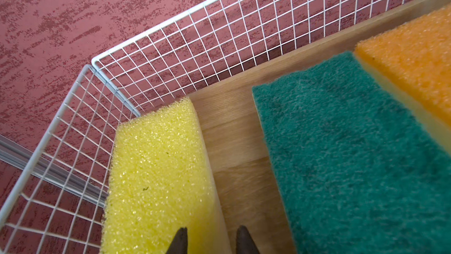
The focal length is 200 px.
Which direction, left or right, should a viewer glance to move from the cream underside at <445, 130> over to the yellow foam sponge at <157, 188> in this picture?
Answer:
Left
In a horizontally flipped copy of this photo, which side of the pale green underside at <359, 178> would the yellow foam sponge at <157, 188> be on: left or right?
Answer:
Right
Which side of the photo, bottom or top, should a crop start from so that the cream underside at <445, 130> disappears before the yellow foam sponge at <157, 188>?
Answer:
Top
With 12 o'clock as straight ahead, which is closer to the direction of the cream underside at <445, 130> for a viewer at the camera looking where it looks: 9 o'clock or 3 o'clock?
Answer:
3 o'clock
